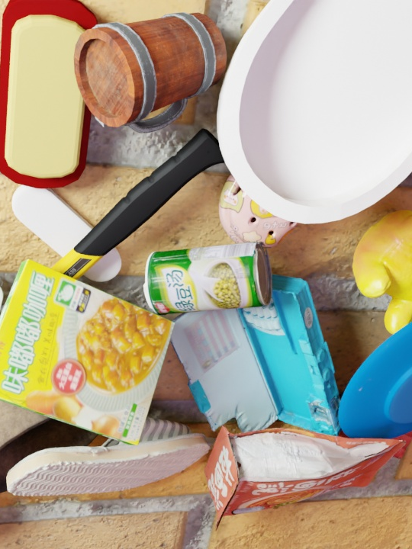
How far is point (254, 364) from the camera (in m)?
0.776
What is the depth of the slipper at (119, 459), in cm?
79.6
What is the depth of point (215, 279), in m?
0.686
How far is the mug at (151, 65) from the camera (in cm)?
61.1
